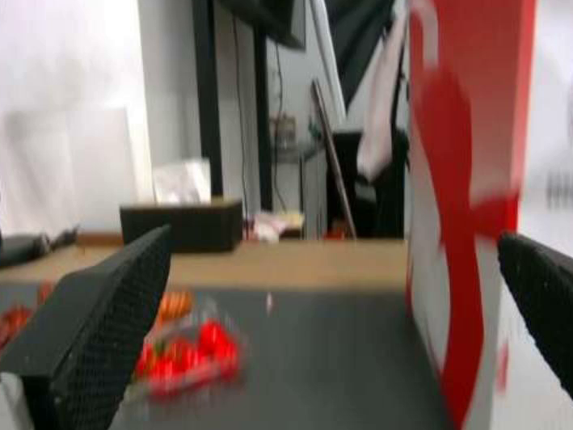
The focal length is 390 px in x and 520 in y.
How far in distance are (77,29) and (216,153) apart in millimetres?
366

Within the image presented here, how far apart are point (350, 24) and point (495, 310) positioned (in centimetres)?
119.2

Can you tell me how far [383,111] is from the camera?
32.2cm

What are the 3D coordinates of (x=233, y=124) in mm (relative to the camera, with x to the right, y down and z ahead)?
(-162, -212, 1232)

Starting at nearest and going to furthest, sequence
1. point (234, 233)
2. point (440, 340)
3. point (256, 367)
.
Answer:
point (440, 340), point (256, 367), point (234, 233)

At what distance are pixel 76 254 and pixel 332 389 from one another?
2.254 feet

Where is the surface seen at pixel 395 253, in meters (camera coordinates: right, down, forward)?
(0.206, 0.055, 0.733)

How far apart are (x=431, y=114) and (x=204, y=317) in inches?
13.41

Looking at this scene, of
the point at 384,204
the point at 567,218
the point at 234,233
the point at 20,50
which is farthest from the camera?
the point at 384,204

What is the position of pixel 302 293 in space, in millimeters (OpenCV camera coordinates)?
(25, 89, 586)

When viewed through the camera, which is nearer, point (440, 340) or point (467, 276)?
point (467, 276)

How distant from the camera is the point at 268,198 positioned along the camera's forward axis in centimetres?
153.4

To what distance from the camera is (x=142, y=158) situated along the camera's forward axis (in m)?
0.888

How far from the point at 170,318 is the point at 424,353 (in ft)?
1.007

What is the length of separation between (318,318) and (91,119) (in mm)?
631

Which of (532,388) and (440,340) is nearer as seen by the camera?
(532,388)

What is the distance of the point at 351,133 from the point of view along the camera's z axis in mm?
2773

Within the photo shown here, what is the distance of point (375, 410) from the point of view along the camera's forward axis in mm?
343

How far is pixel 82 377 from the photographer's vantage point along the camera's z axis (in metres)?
0.076

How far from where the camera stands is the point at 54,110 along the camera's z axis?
92.9cm

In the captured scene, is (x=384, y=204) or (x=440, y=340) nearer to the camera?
(x=440, y=340)

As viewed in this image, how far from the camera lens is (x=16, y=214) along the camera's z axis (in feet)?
3.263

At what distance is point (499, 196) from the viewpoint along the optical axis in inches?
9.02
